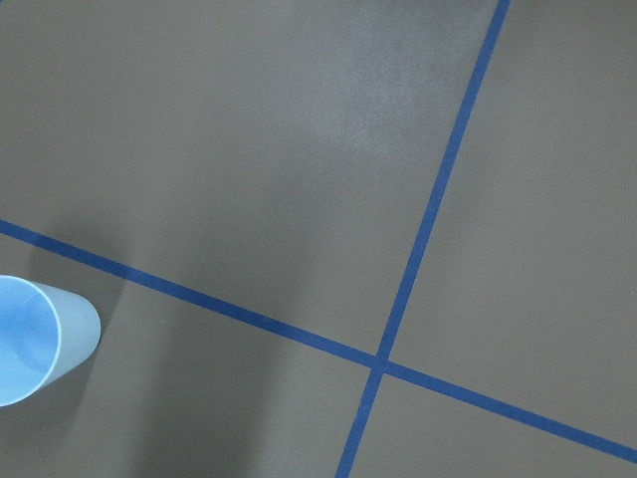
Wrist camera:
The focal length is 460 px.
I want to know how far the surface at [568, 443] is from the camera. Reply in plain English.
It's roughly 363 millimetres from the lens.
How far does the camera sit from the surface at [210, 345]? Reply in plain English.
358 millimetres, roughly.
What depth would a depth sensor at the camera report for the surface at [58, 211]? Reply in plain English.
Depth: 363 millimetres.
